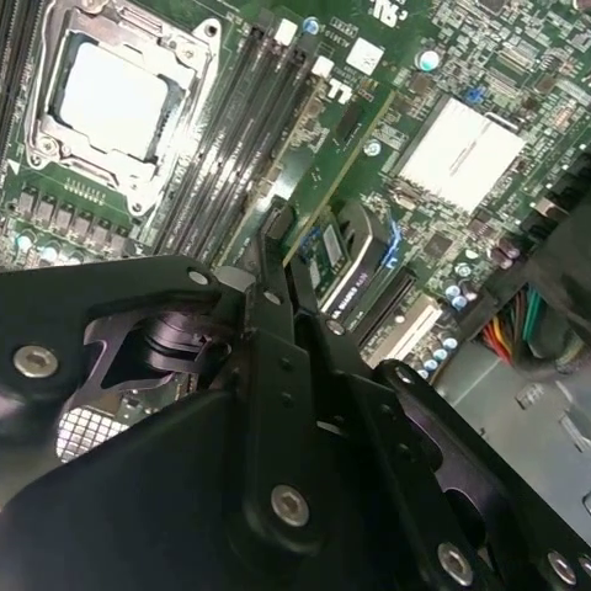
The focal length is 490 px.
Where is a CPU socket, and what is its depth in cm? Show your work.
Location: (112, 92)
Edges: (31, 88), (196, 121)
Size in pixels = √((196 - 31)² + (121 - 88)²) = 168 px
Actual size ≈ 8.0 cm
Distance = focal length × actual size / size in pixels = 490 × 8.0 / 168 = 23.3 cm
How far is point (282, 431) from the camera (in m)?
0.078
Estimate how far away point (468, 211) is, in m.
0.242
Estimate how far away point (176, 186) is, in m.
0.253
